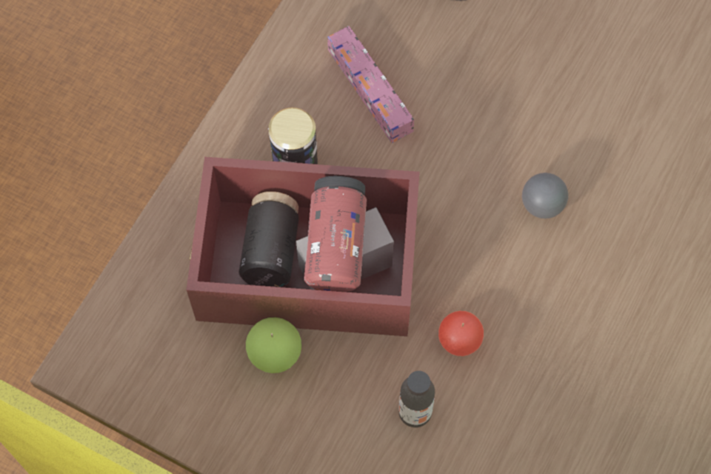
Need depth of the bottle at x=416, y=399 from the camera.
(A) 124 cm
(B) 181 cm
B
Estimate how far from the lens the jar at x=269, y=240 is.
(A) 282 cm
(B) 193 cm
B
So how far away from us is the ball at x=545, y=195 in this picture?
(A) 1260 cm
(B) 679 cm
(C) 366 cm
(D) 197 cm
D
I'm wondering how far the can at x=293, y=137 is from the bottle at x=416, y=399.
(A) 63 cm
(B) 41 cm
B
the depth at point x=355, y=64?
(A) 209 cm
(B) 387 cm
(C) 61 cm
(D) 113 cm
A
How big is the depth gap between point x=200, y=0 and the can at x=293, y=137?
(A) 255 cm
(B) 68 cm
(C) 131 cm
C
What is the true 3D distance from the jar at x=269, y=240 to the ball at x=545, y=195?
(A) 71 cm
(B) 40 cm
B
